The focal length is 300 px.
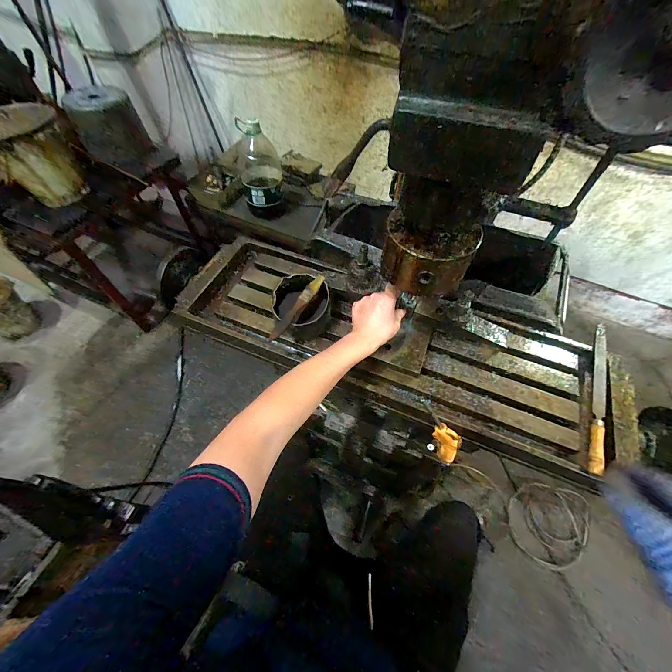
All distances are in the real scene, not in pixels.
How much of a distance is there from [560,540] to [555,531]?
0.030 meters

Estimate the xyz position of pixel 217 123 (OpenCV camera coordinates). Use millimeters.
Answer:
(-728, -1299, 1829)

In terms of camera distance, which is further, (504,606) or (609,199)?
(609,199)

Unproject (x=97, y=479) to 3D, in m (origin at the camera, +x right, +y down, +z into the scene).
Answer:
(-1.048, 0.629, 1.311)

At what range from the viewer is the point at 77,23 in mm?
1446

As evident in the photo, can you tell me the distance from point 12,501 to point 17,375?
1228 millimetres

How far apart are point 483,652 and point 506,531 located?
0.403m

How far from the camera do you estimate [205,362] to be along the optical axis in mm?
1513

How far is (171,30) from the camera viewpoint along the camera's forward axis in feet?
4.807

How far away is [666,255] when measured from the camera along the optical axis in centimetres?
132.5

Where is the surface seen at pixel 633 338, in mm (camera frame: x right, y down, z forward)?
(1602, 13, 1605)

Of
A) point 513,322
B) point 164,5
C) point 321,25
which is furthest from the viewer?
point 164,5

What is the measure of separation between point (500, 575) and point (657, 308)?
4.884 ft

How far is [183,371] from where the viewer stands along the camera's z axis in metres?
1.457

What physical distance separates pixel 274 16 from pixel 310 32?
6.86 inches

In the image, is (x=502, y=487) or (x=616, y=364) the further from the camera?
(x=502, y=487)

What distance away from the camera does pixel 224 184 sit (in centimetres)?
151.0

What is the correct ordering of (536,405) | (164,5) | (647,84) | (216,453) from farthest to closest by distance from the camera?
(164,5)
(536,405)
(216,453)
(647,84)

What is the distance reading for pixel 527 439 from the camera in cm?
46.6

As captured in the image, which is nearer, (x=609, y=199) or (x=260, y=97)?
(x=609, y=199)

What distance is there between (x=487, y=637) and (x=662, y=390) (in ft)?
4.543

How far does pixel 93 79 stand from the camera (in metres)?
1.668

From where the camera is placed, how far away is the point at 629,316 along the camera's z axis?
1.585 meters
